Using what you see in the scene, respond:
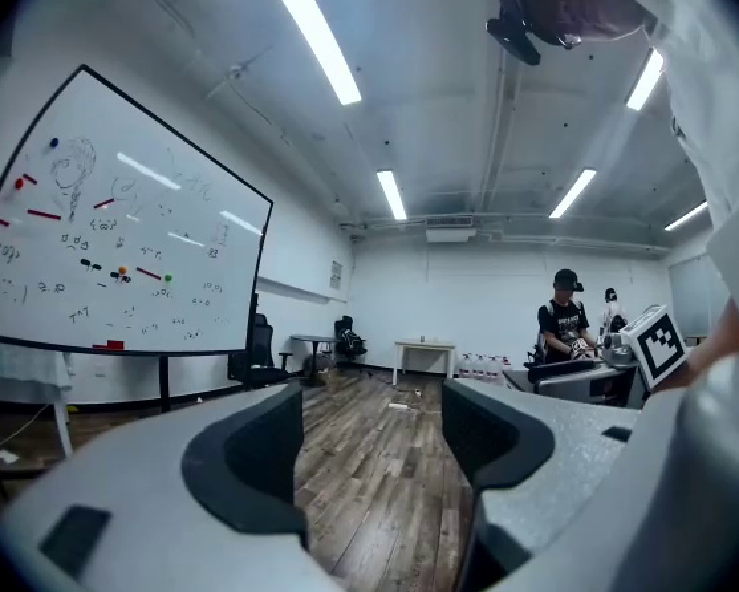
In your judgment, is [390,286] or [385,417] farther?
[390,286]

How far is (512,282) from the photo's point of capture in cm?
376.0

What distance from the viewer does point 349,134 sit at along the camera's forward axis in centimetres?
223.6

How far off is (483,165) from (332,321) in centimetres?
417.2

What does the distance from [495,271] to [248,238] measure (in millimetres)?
4501

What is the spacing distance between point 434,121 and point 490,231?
7.974ft

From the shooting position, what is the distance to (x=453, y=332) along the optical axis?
13.231 ft

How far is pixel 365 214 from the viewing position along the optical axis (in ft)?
13.90

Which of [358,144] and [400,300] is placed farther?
[400,300]

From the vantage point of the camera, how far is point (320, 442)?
60.00 inches

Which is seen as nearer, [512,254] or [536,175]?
[536,175]

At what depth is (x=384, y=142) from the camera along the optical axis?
239.9 centimetres

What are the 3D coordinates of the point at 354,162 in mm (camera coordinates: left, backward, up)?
(239, -2756, 2076)

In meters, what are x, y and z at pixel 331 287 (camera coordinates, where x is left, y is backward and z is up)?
(0.817, -4.212, 0.181)

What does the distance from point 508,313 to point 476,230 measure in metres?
1.88

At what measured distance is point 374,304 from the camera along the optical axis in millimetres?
4705

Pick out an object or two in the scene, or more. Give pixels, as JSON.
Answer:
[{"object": "whiteboard", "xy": [122, 240]}]

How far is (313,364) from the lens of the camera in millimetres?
3146
